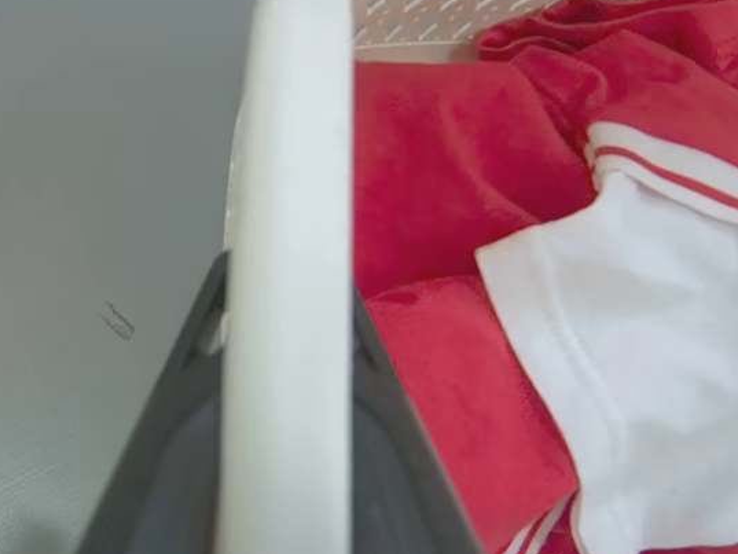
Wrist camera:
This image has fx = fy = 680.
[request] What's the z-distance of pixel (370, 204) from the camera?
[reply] approximately 18.5 cm
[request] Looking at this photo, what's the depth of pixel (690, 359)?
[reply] approximately 19.1 cm
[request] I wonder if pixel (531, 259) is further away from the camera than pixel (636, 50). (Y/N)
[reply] N
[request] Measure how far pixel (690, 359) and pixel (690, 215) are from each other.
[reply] approximately 3.8 cm
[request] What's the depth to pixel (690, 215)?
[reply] approximately 18.1 cm
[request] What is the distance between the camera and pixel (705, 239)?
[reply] approximately 18.3 cm
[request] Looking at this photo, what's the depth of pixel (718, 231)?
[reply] approximately 18.4 cm
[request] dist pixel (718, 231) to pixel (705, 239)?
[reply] approximately 0.4 cm
